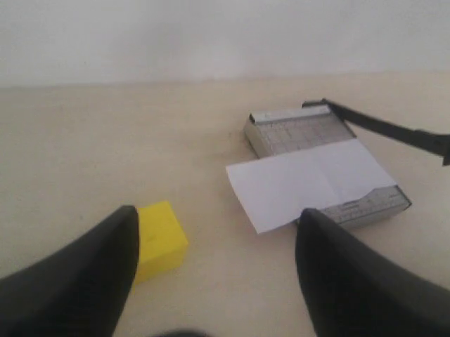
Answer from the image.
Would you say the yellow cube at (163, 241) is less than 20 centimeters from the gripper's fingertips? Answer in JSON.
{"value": false}

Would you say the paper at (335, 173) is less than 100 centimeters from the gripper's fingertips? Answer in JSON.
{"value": true}

